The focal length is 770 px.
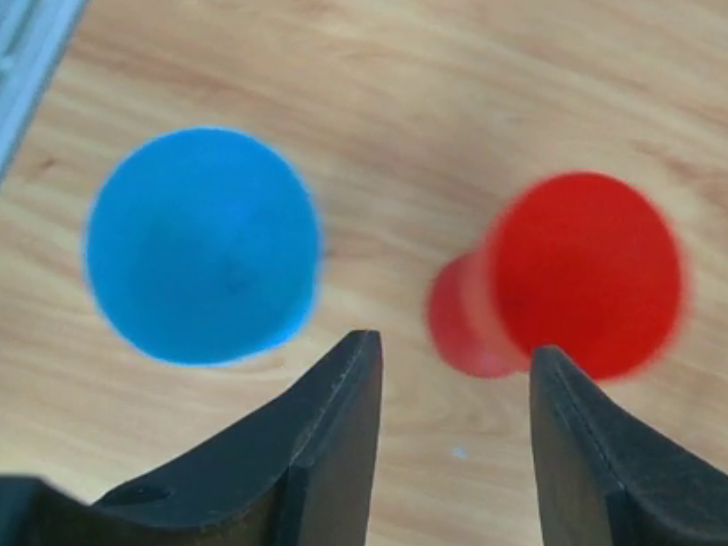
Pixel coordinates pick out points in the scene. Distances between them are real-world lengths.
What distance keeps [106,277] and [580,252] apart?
0.573 feet

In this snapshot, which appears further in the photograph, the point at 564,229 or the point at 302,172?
the point at 302,172

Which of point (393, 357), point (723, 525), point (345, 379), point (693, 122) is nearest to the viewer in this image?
point (723, 525)

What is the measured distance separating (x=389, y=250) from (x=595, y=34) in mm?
193

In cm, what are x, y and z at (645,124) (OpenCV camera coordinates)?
(17.9, -9.5, 47.1)

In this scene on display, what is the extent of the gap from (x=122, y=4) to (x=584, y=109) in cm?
28.0

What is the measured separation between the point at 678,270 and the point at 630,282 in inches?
0.82

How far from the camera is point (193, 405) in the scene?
43.3 cm

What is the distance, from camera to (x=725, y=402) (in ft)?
1.494

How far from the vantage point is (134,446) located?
16.87 inches

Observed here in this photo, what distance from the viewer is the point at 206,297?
28.7cm

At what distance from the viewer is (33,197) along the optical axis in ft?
1.443

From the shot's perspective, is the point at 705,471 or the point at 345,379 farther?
the point at 345,379

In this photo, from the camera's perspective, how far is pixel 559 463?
10.1 cm

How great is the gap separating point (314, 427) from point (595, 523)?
0.038 m

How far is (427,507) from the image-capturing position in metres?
0.436

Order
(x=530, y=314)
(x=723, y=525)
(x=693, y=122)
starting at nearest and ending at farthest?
(x=723, y=525) < (x=530, y=314) < (x=693, y=122)

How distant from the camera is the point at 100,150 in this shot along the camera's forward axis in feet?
1.461

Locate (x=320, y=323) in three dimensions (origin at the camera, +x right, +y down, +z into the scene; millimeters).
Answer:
(-23, 29, 443)

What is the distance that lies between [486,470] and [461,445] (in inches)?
0.81

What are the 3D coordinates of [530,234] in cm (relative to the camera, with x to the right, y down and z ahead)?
(6.4, -1.5, 29.0)

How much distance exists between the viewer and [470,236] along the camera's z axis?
45.5 cm

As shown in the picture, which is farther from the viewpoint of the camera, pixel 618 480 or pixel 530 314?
pixel 530 314
